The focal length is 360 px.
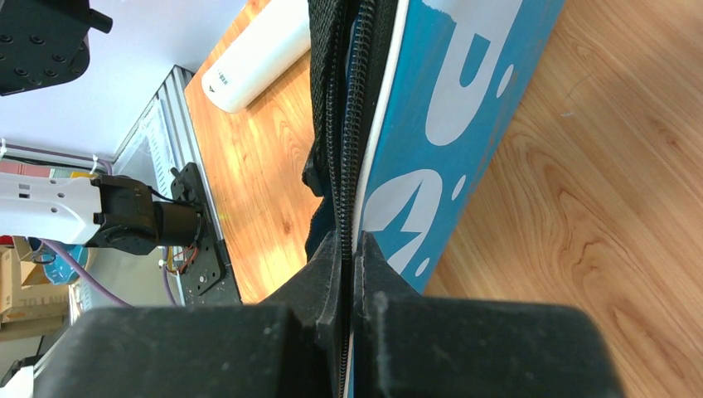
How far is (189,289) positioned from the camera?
1.713ft

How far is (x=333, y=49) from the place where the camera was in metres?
0.09

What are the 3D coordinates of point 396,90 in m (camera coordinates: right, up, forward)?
(0.015, 0.032, 0.107)

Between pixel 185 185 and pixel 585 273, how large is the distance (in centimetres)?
52.5

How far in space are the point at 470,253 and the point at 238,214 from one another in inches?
12.48

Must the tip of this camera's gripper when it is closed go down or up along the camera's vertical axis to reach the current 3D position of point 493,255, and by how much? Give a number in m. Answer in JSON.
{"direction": "down", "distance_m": 0.029}

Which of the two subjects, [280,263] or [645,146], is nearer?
[645,146]

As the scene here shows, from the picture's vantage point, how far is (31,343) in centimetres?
286.2

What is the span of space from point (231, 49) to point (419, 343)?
1.528 feet

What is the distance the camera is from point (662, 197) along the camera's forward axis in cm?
22.4

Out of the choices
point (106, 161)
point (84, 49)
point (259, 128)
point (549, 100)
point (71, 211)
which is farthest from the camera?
point (106, 161)

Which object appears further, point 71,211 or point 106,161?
point 106,161

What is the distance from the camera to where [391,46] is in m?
0.10

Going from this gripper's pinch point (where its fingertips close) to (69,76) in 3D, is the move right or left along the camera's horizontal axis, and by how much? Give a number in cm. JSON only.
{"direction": "left", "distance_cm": 17.2}

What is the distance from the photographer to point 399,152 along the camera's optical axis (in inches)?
5.02

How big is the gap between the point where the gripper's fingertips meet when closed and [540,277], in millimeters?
189

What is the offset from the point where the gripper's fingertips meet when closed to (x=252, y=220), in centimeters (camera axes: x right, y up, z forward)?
(-11.9, -1.2, 31.7)

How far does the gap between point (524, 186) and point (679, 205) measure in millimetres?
90

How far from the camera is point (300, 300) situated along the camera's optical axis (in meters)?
0.08

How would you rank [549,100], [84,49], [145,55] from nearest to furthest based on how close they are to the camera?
[84,49] < [549,100] < [145,55]

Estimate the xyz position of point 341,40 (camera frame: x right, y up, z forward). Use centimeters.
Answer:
(-0.2, 4.0, 9.1)

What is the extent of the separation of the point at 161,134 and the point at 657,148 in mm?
686

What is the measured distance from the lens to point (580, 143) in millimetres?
254

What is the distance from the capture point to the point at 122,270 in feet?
2.22

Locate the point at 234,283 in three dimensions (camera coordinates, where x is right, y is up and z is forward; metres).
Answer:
(-0.151, -0.116, 0.473)

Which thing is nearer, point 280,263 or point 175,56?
point 280,263

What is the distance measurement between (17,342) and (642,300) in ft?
12.93
